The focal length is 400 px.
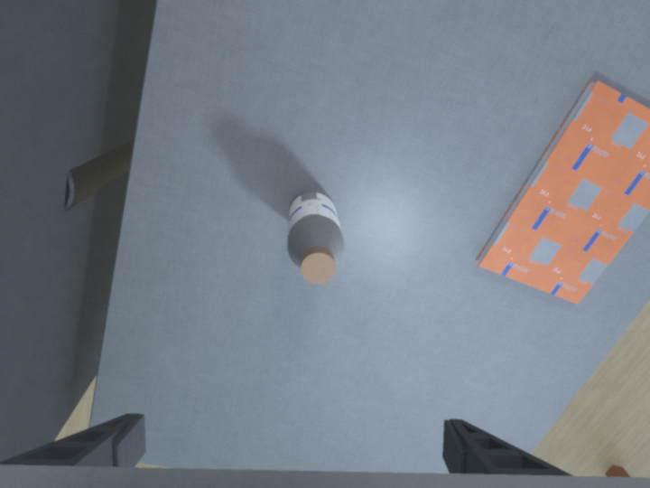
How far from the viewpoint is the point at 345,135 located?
0.437m

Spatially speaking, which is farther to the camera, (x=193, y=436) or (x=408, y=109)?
(x=193, y=436)

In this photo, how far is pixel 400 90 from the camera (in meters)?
0.422

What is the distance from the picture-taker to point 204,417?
1.951 feet

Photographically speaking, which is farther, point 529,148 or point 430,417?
point 430,417

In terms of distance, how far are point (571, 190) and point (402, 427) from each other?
0.422 meters

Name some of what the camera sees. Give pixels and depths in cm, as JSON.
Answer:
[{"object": "bottle", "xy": [314, 235], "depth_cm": 35.7}, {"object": "book", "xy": [578, 198], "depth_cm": 47.3}]

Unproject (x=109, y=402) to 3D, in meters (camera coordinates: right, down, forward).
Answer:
(-0.308, 0.227, 0.570)

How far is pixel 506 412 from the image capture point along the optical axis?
0.632m

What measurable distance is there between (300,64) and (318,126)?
0.064m

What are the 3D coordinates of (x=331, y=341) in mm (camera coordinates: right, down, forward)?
(9, 134, 552)

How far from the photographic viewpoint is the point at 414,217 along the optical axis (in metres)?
0.483

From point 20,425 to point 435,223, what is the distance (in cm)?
55.7

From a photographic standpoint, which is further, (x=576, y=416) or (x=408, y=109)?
(x=576, y=416)

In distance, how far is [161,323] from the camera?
52.1 centimetres

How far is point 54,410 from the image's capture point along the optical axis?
1.913ft

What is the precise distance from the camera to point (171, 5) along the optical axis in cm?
37.7

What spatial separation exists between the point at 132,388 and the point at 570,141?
2.103 feet
